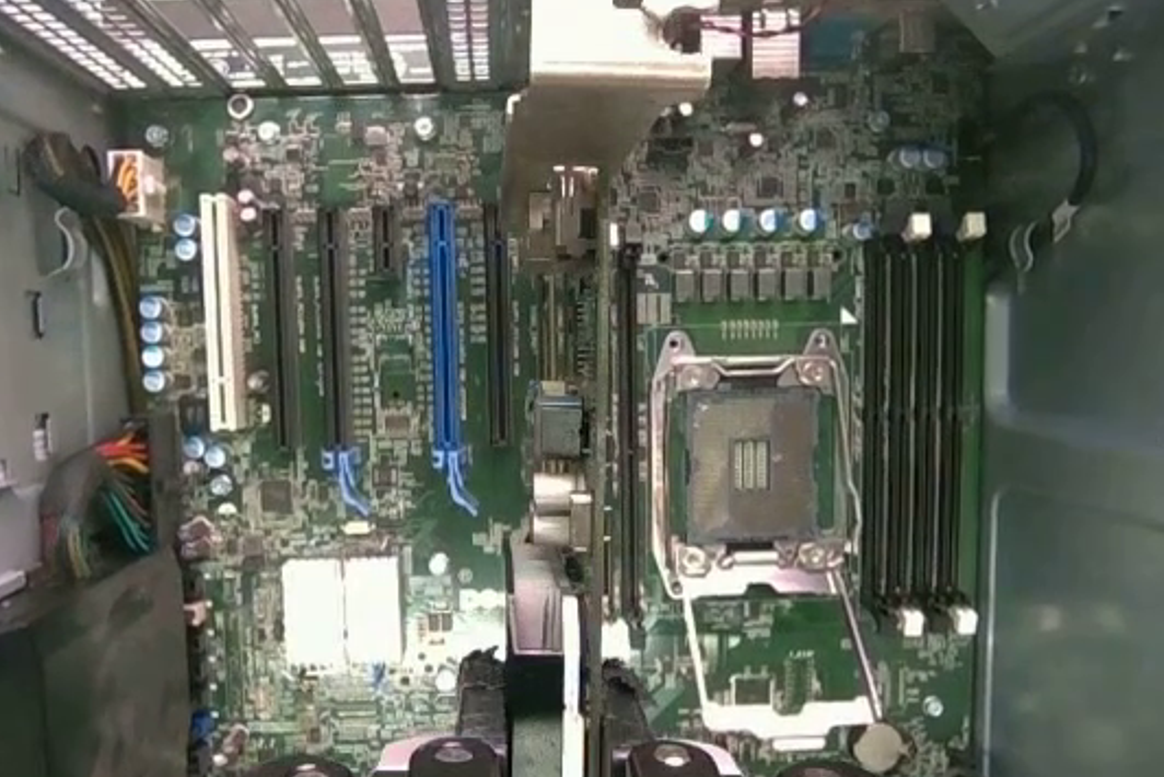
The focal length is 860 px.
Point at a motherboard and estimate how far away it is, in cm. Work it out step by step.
Location: (379, 362)
Edges: (151, 398), (978, 405)
Span in the image = √((978 − 151)² + (405 − 398)²) = 827 px
Real span ≈ 31.7 cm
Depth = focal length × real span / span in the image = 860 × 31.7 / 827 = 33.0 cm
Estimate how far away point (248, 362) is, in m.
0.325
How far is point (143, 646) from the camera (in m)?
0.277
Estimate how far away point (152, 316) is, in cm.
31.8
